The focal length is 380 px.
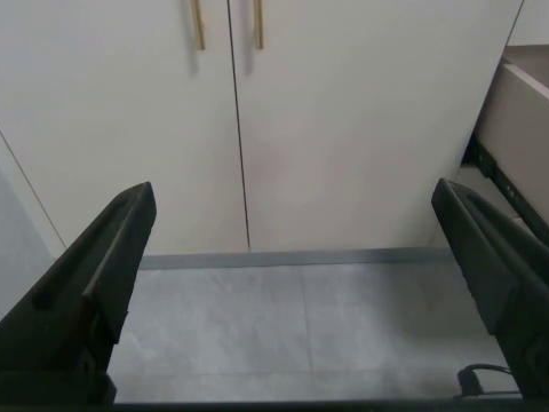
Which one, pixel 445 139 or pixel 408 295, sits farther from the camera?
pixel 408 295

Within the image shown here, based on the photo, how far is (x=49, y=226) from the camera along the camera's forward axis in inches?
29.12

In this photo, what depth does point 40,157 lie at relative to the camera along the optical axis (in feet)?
2.079

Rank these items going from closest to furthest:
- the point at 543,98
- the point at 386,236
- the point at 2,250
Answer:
the point at 543,98 → the point at 2,250 → the point at 386,236

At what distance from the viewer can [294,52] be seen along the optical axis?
0.550m

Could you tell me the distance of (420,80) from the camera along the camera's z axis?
59.2 centimetres

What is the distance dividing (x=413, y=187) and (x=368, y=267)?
0.283 meters

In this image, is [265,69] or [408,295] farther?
[408,295]

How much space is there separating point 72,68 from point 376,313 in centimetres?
76.6

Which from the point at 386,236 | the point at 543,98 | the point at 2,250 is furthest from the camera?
the point at 386,236

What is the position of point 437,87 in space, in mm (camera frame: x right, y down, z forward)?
(264, -191, 601)

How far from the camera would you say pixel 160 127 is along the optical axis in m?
0.617

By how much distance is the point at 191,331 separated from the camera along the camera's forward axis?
2.689 ft

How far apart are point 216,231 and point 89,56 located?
1.328 ft

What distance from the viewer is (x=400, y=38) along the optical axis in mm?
545

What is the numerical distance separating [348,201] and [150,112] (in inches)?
16.20

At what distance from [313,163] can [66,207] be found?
48.5cm

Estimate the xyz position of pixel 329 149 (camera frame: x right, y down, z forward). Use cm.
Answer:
(10.0, -10.1, 67.0)

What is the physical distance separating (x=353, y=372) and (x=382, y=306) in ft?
0.586

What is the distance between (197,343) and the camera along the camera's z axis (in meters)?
0.800

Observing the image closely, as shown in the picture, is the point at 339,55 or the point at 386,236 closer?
the point at 339,55

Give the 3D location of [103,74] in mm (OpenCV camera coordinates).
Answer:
(-256, -196, 551)

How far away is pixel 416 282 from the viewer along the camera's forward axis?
91.4cm
